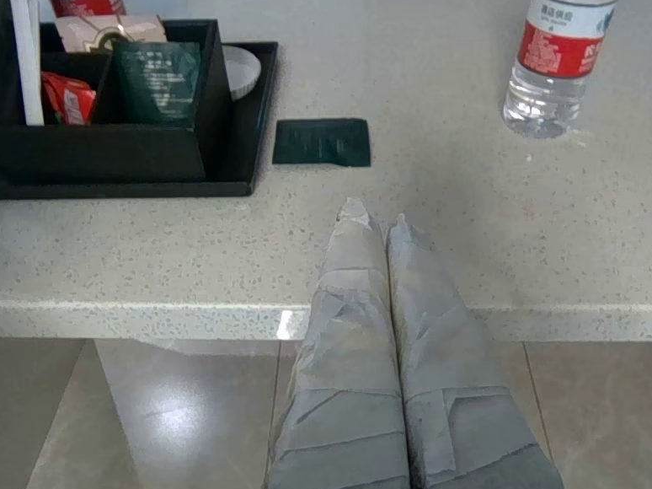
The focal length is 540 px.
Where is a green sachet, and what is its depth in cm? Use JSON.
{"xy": [322, 142], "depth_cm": 45.8}
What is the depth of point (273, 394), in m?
1.281
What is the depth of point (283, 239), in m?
0.385
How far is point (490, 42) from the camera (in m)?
0.570
